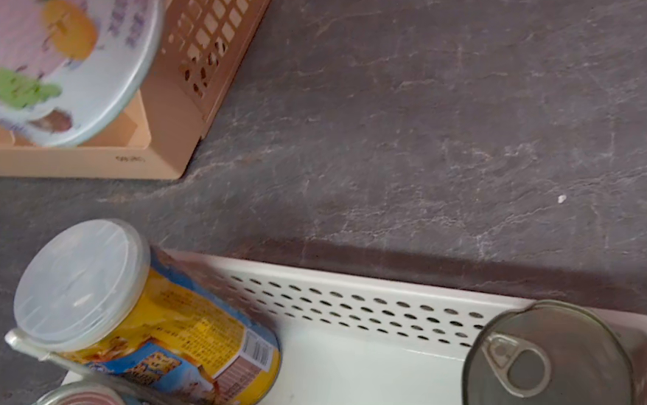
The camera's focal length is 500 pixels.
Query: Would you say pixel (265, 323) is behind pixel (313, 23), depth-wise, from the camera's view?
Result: No.
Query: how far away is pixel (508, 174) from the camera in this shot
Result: 15.0in.
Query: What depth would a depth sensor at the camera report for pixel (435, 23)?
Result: 20.4in.
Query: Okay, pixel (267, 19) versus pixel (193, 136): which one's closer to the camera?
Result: Pixel (193, 136).
